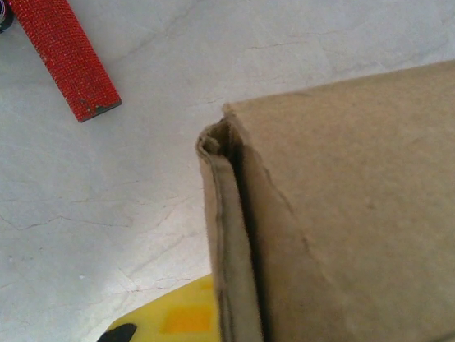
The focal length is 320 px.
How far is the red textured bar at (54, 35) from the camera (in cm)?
22.9
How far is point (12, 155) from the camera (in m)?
0.270
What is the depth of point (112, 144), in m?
0.291
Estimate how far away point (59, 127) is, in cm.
27.7
